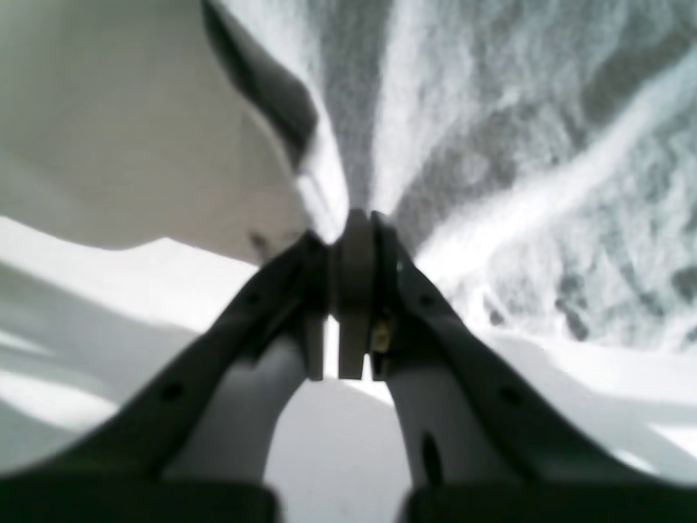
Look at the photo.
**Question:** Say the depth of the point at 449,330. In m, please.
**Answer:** 0.077m.

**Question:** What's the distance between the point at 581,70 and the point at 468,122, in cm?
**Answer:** 4.8cm.

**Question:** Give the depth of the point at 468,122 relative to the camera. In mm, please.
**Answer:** 137mm.

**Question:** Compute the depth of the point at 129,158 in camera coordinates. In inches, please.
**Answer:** 4.8in.

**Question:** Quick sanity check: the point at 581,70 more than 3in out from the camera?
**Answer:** Yep.

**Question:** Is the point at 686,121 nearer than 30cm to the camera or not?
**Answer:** Yep.

